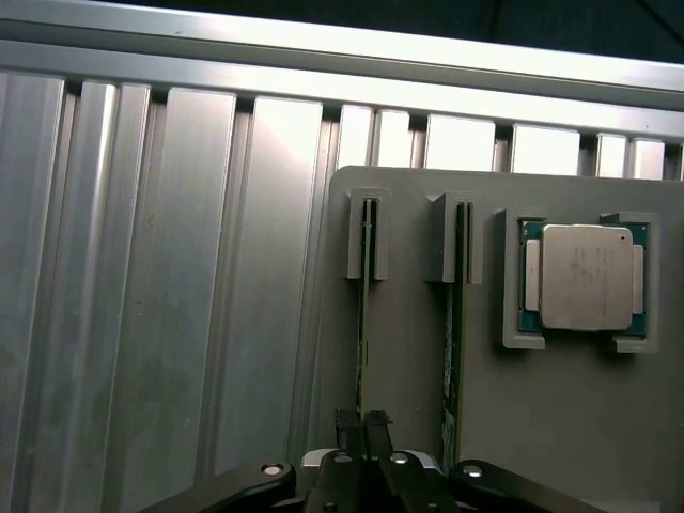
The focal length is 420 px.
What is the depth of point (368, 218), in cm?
16.2
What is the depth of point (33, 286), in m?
0.188
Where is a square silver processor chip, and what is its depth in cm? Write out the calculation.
Location: (585, 296)
Edges: (585, 330), (587, 226)
Size in pixels = √((587 - 585)² + (330 - 226)²) = 104 px
Physical size ≈ 4.2 cm
Distance = focal length · physical size / size in pixels = 420 · 4.2 / 104 = 17.0 cm
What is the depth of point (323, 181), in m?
0.192
